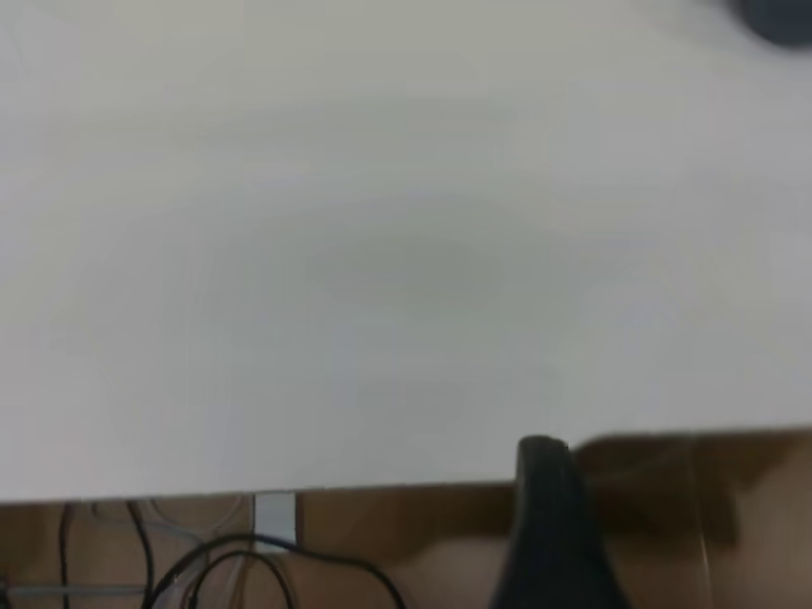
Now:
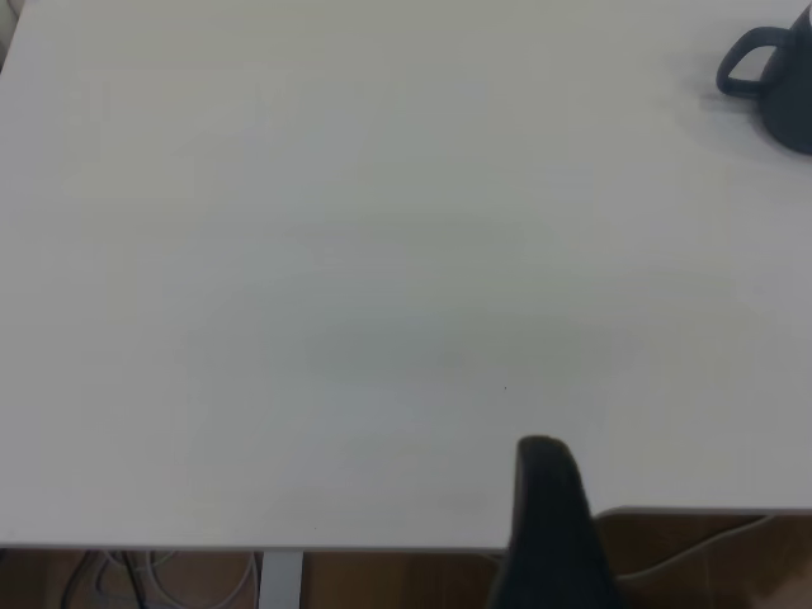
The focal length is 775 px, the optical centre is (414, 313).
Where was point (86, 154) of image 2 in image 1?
[30, 85]
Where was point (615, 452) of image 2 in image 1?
[602, 380]
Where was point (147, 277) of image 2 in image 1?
[106, 218]
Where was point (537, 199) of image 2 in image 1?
[516, 116]
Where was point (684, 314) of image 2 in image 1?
[671, 233]
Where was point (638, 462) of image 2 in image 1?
[625, 389]
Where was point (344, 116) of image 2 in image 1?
[305, 30]
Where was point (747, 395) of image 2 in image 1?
[735, 315]
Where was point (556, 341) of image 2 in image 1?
[539, 269]
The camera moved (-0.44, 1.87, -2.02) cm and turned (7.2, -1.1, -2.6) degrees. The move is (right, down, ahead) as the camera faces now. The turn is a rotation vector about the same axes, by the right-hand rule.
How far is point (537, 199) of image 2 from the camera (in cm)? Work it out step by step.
Same point in image 1: (516, 116)
Lens distortion: small
With the camera's turn undone = (516, 116) rotated by (-7.2, 1.1, 2.6) degrees = (535, 222)
Disparity in y = 222 − 199 = 23 px
Pixels from centre = 222 − 313 = -91 px
Depth = (focal length × move down − pixels from centre × move ahead) / disparity = (775 × 1.87 − (-91) × (-2.02)) / 23 = (1449.25 − 183.82) / 23 = 1265.43 / 23 = 55.0 cm
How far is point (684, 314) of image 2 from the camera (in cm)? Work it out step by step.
Same point in image 1: (671, 233)
Lens distortion: small
With the camera's turn undone = (671, 233) rotated by (-7.2, 1.1, 2.6) degrees = (688, 343)
Disparity in y = 343 − 314 = 29 px
Pixels from centre = 343 − 313 = 30 px
Depth = (focal length × move down − pixels from centre × move ahead) / disparity = (775 × 1.87 − 30 × (-2.02)) / 29 = (1449.25 − (-60.6)) / 29 = 1509.85 / 29 = 52.1 cm
